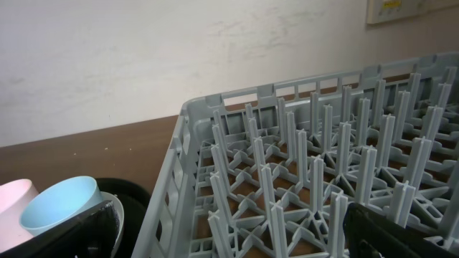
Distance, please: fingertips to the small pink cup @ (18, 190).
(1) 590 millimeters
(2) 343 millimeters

2

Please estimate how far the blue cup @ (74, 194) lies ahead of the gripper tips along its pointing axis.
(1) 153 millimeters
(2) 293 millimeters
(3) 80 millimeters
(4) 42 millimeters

1

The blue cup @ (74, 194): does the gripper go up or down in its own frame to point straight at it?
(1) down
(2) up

1

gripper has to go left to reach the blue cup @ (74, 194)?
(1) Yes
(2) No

1

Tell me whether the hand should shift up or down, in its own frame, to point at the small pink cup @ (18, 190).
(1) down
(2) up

1

